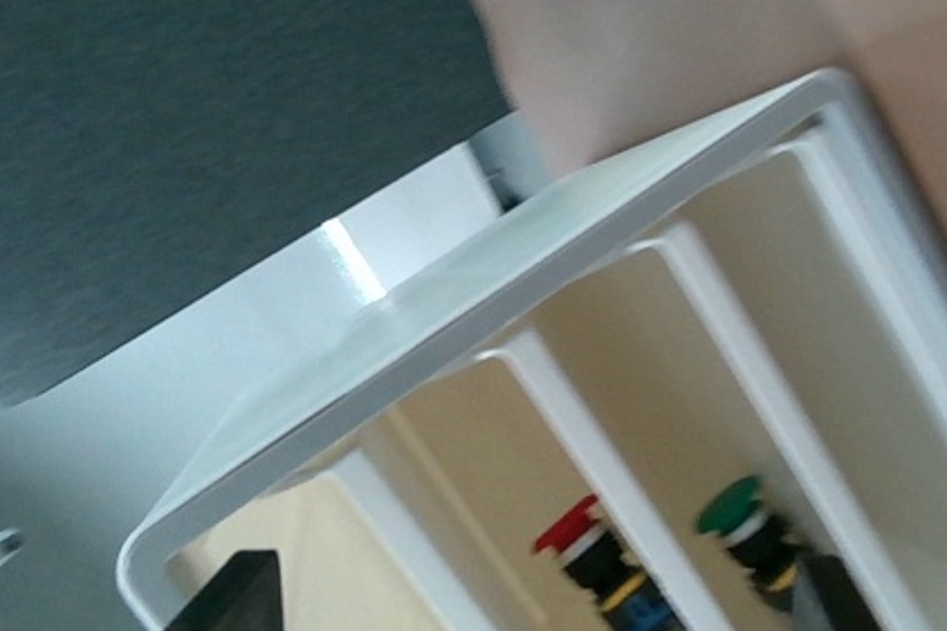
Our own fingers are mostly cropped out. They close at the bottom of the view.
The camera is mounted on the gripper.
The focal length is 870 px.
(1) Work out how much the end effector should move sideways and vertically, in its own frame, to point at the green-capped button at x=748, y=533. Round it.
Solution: Right 3 inches, down 3 inches
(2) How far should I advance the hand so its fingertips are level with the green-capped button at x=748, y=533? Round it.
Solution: 9 inches
